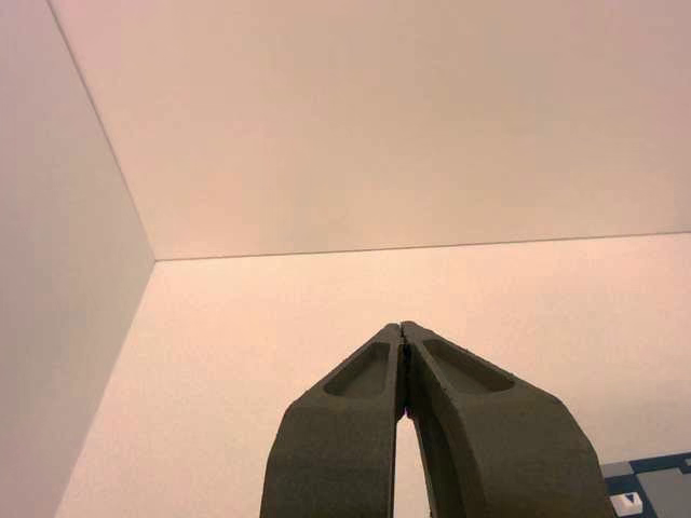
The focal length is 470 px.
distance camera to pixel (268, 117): 0.543 metres
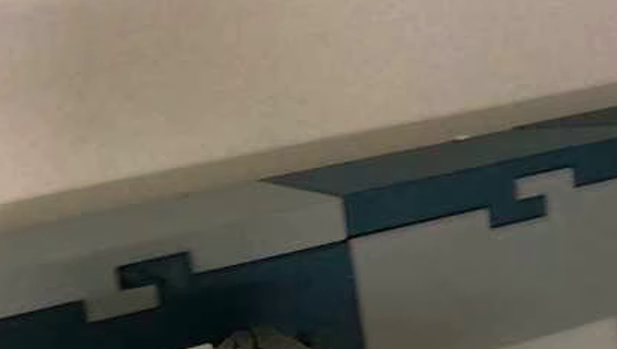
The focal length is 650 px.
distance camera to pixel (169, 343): 0.138 metres
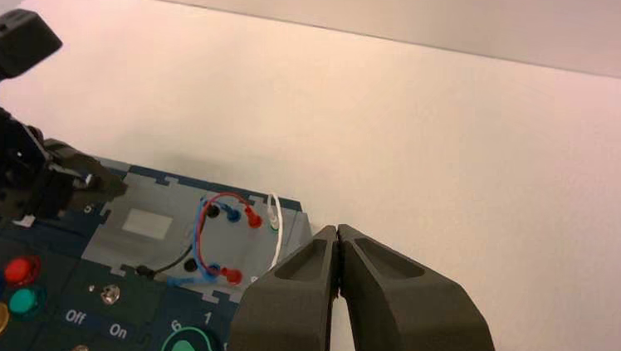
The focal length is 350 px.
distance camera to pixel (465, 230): 0.419 metres
